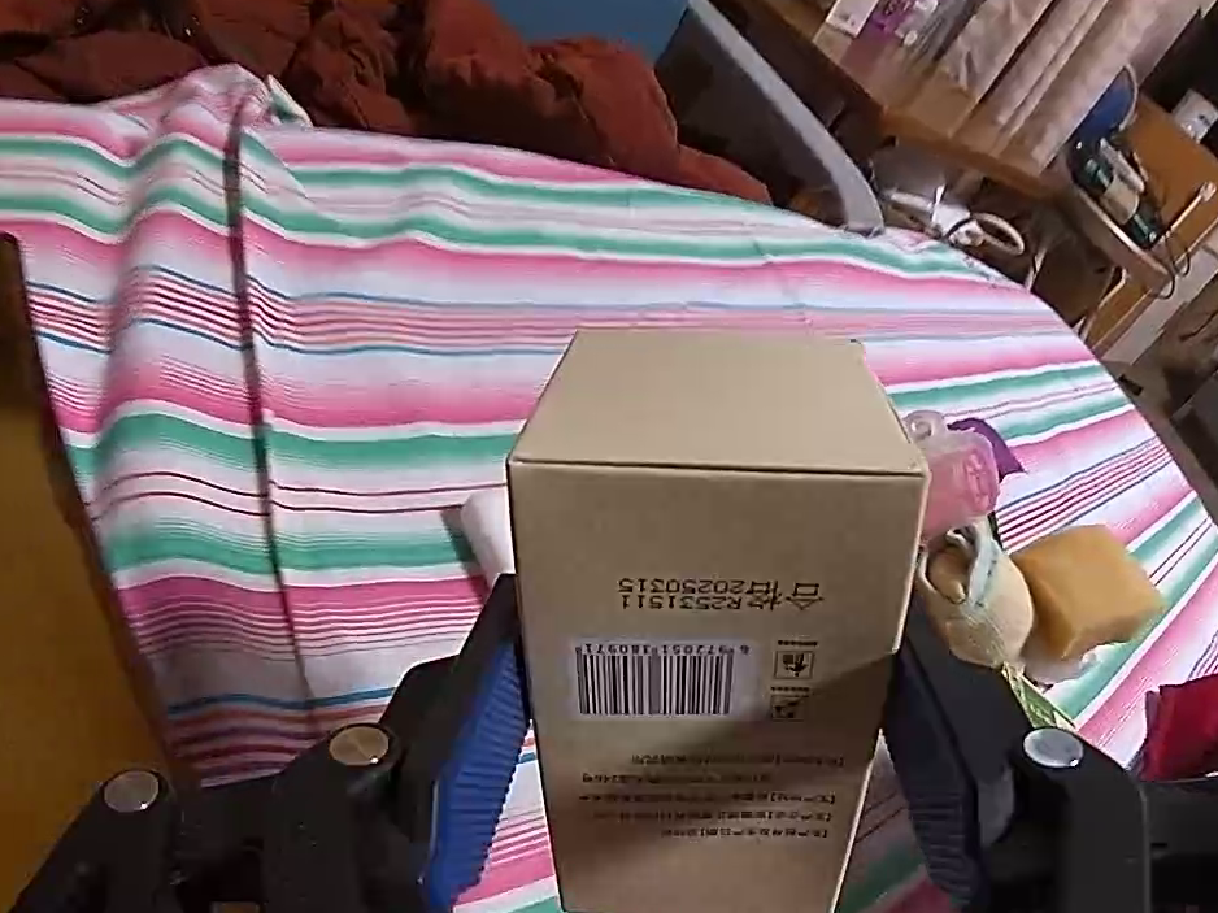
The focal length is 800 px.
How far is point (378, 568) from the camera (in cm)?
25.8
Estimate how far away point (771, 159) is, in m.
0.910
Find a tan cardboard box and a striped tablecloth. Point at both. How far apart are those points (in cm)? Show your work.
Tan cardboard box: pixel (708, 614), depth ≈ 10.0 cm
Striped tablecloth: pixel (331, 355), depth ≈ 31.1 cm
Difference across the image ≈ 16.2 cm
Depth difference = 31.1 − 10.0 = 21.1 cm
Distance = √(difference across the image² + depth difference²) = √(16.2² + 21.1²) = 26.6 cm
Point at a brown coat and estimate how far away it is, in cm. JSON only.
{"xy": [305, 56], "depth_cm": 64.4}
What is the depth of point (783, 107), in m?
0.883
